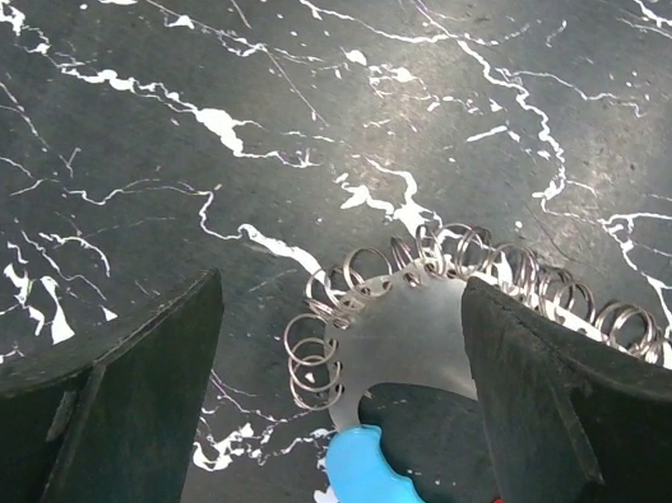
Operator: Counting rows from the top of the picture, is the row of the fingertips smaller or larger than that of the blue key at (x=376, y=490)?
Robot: smaller
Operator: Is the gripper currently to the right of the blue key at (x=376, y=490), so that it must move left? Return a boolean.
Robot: false
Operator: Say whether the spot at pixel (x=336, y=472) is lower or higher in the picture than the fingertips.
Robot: lower
